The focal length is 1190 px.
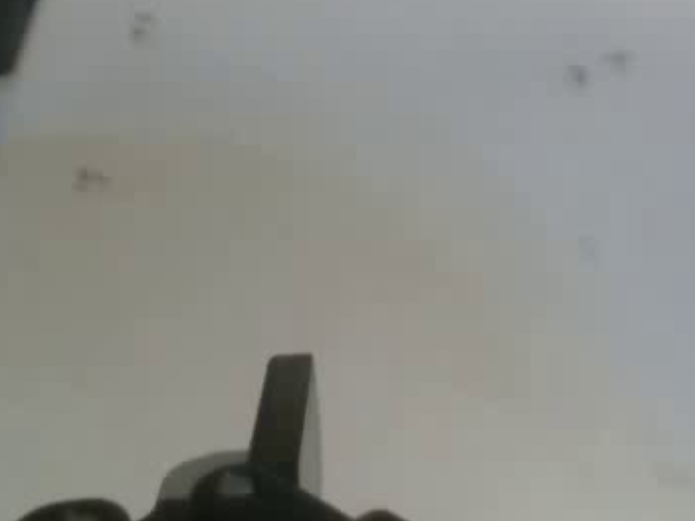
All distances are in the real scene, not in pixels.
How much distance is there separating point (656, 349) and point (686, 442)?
35 millimetres

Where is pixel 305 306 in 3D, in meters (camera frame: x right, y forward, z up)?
(-0.015, 0.426, -0.016)

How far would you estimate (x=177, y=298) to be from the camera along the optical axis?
42.3 cm

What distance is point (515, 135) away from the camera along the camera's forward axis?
0.470 meters

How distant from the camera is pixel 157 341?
41.5cm

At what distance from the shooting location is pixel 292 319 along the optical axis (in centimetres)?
42.3

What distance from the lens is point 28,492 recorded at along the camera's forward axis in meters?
0.387

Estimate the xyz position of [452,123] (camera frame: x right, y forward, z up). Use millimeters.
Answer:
(41, 469, 54)

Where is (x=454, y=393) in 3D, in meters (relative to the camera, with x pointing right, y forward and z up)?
(0.037, 0.416, -0.046)

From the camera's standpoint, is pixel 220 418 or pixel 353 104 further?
pixel 353 104

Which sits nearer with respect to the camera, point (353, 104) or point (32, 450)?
point (32, 450)

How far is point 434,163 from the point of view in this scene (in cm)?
46.0

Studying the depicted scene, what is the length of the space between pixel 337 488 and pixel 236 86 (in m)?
0.165

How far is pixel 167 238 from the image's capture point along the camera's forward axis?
1.423ft

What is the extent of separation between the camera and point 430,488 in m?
0.400

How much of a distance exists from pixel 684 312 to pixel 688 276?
0.050 ft

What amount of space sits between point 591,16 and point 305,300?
0.183 meters

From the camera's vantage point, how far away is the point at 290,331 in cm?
42.1

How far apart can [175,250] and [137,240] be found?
0.014 meters

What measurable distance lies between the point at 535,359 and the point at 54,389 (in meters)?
0.165
